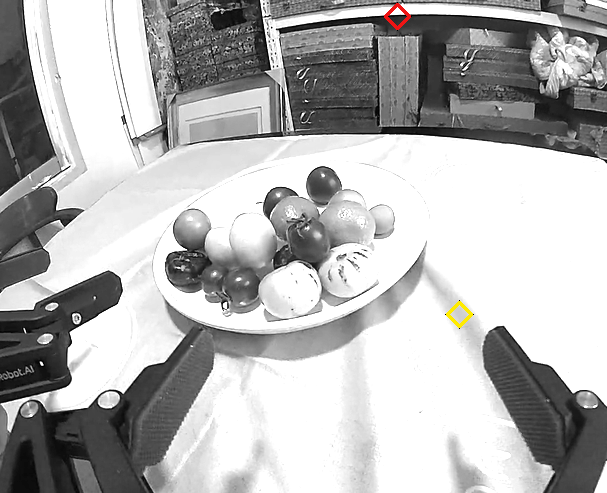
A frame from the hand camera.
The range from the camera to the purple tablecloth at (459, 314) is 211 millimetres.
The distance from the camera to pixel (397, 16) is 1062 millimetres.
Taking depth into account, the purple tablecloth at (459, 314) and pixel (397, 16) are 1332 millimetres apart.
